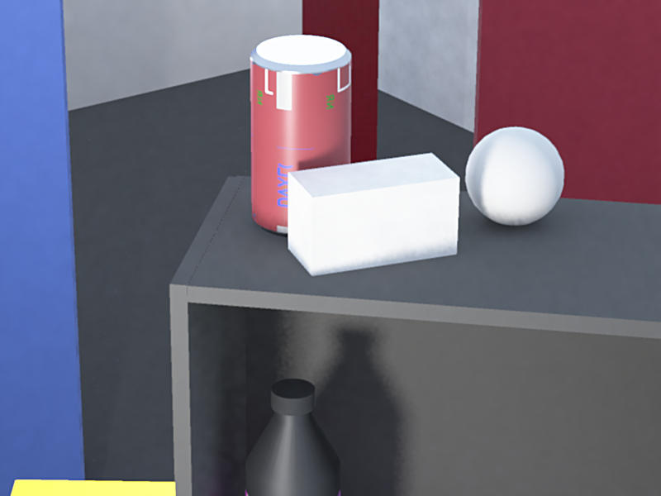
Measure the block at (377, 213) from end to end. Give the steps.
Actual span ≈ 11.1 cm
Edges: (289, 225), (457, 203)
Span in the image = √((457 - 289)² + (225 - 203)²) = 169 px
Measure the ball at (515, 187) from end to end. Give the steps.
Actual span ≈ 6.5 cm
Edges: (515, 127), (515, 225)
Span in the image = 225 - 127 = 98 px
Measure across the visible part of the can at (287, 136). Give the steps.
Actual span ≈ 6.5 cm
Edges: (251, 136), (349, 136)
Span in the image = 349 - 251 = 98 px
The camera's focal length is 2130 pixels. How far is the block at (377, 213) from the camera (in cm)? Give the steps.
Distance = focal length · actual span / span in the image = 2130 · 11.1 / 169 = 139.9 cm
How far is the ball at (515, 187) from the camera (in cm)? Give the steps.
Distance = focal length · actual span / span in the image = 2130 · 6.5 / 98 = 141.3 cm
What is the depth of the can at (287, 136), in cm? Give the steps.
Distance = focal length · actual span / span in the image = 2130 · 6.5 / 98 = 141.3 cm
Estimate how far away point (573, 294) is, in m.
1.34
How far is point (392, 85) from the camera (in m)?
5.89
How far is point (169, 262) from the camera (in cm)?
487.4
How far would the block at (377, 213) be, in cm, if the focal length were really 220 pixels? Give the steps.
Distance = focal length · actual span / span in the image = 220 · 11.1 / 169 = 14.4 cm
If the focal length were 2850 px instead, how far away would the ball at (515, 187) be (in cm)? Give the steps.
Distance = focal length · actual span / span in the image = 2850 · 6.5 / 98 = 189.0 cm
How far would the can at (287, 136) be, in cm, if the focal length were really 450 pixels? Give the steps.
Distance = focal length · actual span / span in the image = 450 · 6.5 / 98 = 29.8 cm
